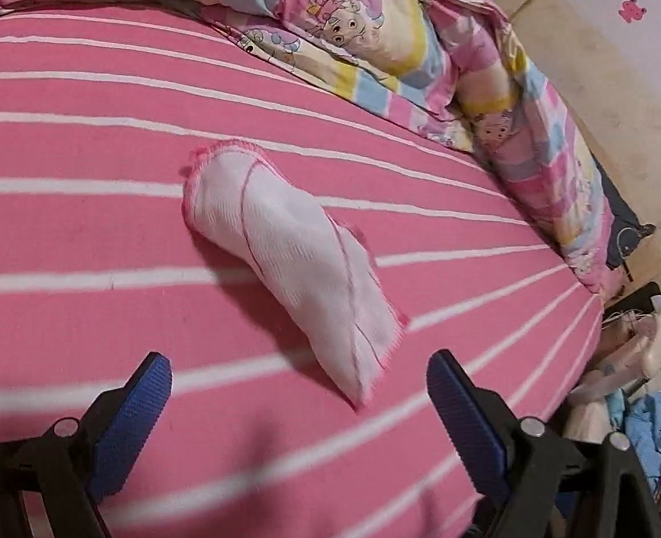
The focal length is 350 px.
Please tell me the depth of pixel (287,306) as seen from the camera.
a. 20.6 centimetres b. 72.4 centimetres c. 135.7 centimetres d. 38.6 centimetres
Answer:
a
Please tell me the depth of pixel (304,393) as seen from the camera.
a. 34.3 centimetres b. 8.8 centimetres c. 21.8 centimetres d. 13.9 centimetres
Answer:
c
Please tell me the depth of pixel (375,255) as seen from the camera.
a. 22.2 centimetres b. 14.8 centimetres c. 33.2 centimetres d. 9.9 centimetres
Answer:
c
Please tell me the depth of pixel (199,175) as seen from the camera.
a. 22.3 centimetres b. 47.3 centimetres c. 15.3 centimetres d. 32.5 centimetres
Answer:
a
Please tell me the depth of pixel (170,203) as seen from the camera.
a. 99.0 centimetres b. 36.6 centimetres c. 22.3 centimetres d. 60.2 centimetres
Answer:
c
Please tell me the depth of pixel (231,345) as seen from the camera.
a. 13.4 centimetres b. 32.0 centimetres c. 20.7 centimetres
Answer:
c
